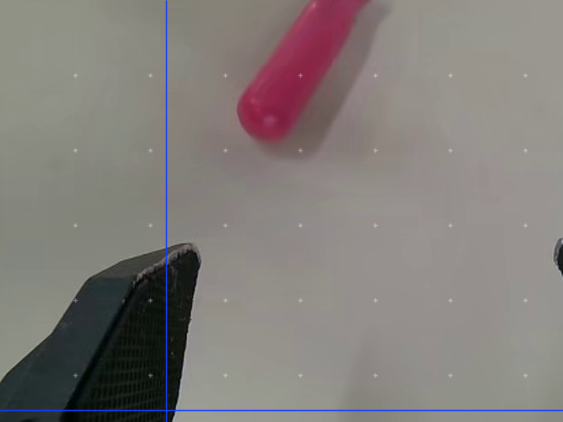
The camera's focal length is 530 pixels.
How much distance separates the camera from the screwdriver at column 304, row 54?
It's 19 cm away.
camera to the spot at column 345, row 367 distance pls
About 17 cm.
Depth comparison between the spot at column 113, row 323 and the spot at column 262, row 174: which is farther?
The spot at column 262, row 174 lies farther out.
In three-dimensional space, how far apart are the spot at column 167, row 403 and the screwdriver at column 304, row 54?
Approximately 14 cm.
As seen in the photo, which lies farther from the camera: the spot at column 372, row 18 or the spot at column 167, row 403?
My answer is the spot at column 372, row 18.
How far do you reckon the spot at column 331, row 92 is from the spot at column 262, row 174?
About 4 cm, straight-line.
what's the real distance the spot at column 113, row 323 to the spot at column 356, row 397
Around 12 cm.
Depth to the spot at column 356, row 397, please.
That's 17 cm.
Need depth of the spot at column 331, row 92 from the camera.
It's 20 cm away.
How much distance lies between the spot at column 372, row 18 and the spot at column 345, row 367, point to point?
I'd say 14 cm.
